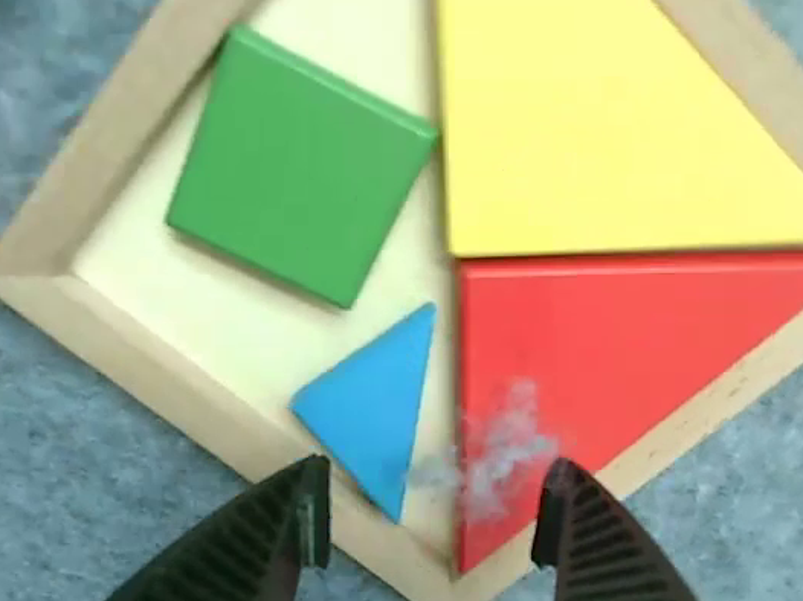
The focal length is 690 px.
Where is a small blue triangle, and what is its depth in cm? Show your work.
Position in the image: (359, 408)
Opposite edges: (297, 393), (417, 413)
Apparent size = √((417 - 297)² + (413 - 393)²) = 122 px
True size ≈ 2.4 cm
Distance = focal length × true size / apparent size = 690 × 2.4 / 122 = 13.6 cm
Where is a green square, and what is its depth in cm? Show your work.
Position in the image: (301, 168)
Opposite edges: (200, 122), (394, 219)
Apparent size = √((394 - 200)² + (219 - 122)²) = 217 px
True size ≈ 3.5 cm
Distance = focal length × true size / apparent size = 690 × 3.5 / 217 = 11.1 cm
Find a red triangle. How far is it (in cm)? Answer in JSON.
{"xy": [617, 339], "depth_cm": 12.5}
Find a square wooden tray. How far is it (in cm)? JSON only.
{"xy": [212, 347], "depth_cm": 13.7}
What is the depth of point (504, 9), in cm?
10.4
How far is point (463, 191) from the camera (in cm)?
11.5
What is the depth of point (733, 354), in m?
0.126
